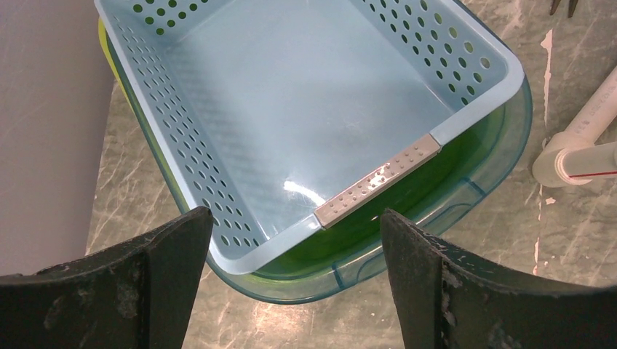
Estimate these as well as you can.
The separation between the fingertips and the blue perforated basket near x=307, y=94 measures 17.7 cm.
